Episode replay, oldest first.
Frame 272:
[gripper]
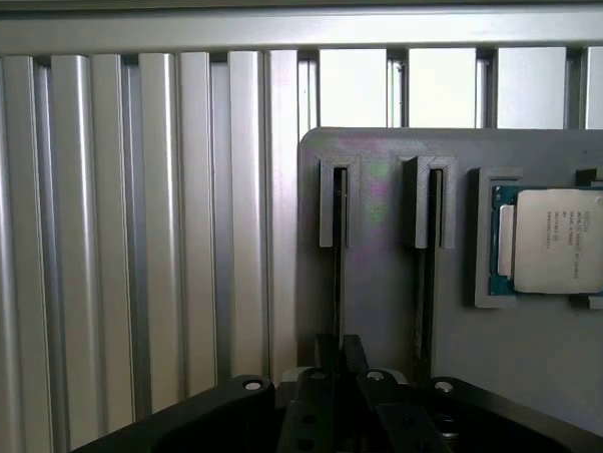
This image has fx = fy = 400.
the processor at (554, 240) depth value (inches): 6
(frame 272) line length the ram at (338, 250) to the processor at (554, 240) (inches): 3
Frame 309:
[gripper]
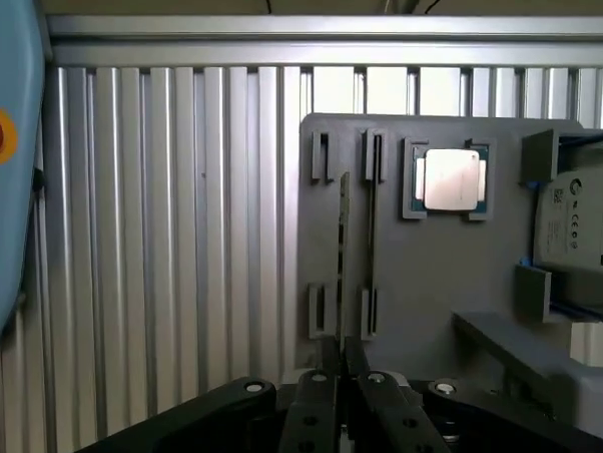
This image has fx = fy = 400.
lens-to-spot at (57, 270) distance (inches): 12
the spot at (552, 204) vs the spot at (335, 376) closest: spot at (335, 376)
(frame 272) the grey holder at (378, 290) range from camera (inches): 7
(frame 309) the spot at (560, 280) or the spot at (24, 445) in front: spot at (560, 280)
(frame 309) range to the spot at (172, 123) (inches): 12
